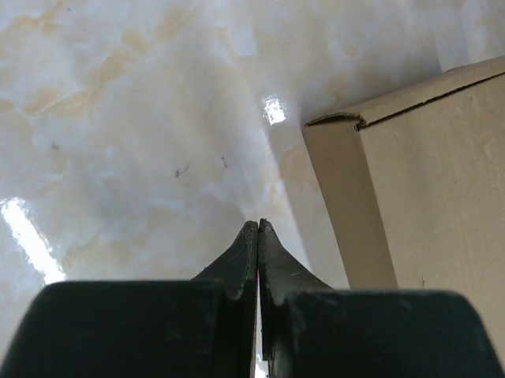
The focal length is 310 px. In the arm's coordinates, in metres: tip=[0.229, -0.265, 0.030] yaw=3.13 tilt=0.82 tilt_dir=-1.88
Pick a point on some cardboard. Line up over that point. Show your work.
Cardboard: at (409, 161)
Spot straight below the gripper: (249, 222)
Offset right in the image: about 0.054 m
Offset up in the image: about 0.032 m
Image right, in the arm's axes = (cos(yaw), sin(yaw)) = (cos(3.13), sin(3.13)) = (-1.000, 0.012)
Image up, in the arm's axes = (-sin(yaw), cos(yaw)) = (-0.012, -1.000)
Move = offset right * image right + offset up * image up = 0.054 * (-1.000, 0.012) + 0.032 * (-0.012, -1.000) = (-0.054, -0.031) m
Target = tip + move = (0.229, -0.265) + (-0.054, -0.031) = (0.175, -0.296) m
Length of the move = sqrt((-0.054)^2 + (-0.031)^2) = 0.062 m
Lined up before moving (within 0.02 m)? 0.062 >= 0.02, so no
